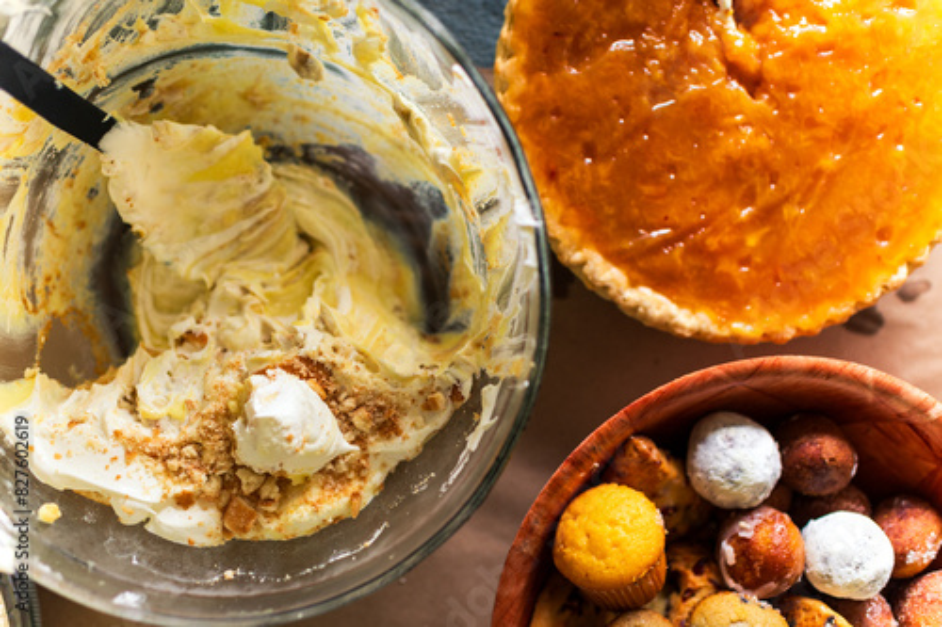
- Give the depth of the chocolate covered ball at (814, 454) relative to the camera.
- approximately 52.2 cm
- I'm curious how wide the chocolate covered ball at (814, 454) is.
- approximately 3.0 cm
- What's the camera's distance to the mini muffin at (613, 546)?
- approximately 49.6 cm
